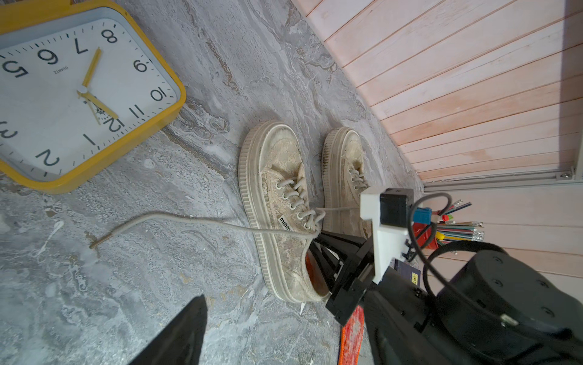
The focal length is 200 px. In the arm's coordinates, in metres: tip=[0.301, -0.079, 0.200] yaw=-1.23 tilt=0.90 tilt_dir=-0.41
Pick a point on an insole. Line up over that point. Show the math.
Insole: at (310, 273)
Where the gripper would land: (181, 253)
Gap right in the image: about 0.144 m
Gap up in the image: about -0.032 m
Image right, in the arm's axes = (cos(yaw), sin(yaw)) = (cos(-1.23), sin(-1.23)) = (0.334, -0.942)
Image up, in the arm's axes = (-sin(yaw), cos(yaw)) = (0.942, 0.334)
Move = gap right * image right + gap up * image up = 0.144 * (0.334, -0.942) + (-0.032) * (0.942, 0.334) = (0.018, -0.146) m
Goal = tip + move = (0.301, -0.079) + (0.018, -0.146) = (0.319, -0.225) m
Length of the move = sqrt(0.018^2 + (-0.146)^2) = 0.147 m
Lined up to begin with (within 0.02 m)? 0.147 >= 0.02, so no
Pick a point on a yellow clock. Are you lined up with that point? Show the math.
Yellow clock: at (78, 92)
Where the gripper would land: (181, 253)
Gap right in the image: about -0.094 m
Gap up in the image: about 0.134 m
Image right, in the arm's axes = (cos(yaw), sin(yaw)) = (cos(-1.23), sin(-1.23)) = (0.334, -0.942)
Image up, in the arm's axes = (-sin(yaw), cos(yaw)) = (0.942, 0.334)
Move = gap right * image right + gap up * image up = -0.094 * (0.334, -0.942) + 0.134 * (0.942, 0.334) = (0.095, 0.133) m
Goal = tip + move = (0.301, -0.079) + (0.095, 0.133) = (0.396, 0.054) m
Length of the move = sqrt(0.095^2 + 0.133^2) = 0.163 m
Lined up (within 0.02 m)? 0.163 >= 0.02, so no
